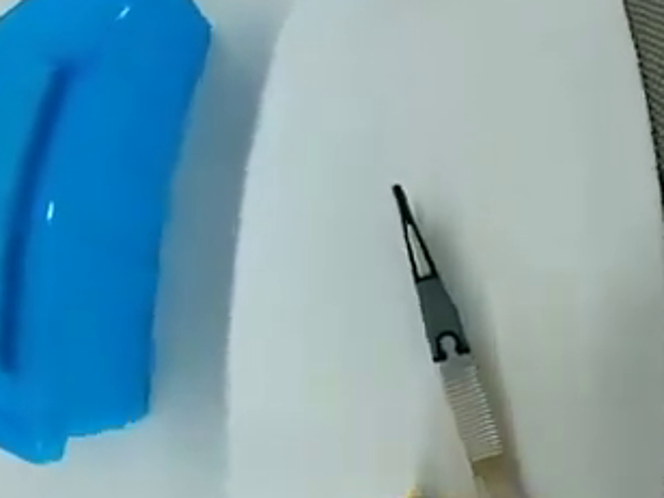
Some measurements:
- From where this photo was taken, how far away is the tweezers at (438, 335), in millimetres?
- 120 mm
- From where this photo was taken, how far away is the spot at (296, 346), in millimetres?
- 138 mm
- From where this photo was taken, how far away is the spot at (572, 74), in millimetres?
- 131 mm
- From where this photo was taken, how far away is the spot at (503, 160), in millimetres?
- 132 mm
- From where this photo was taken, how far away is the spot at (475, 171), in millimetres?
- 133 mm
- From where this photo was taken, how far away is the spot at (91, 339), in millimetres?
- 119 mm
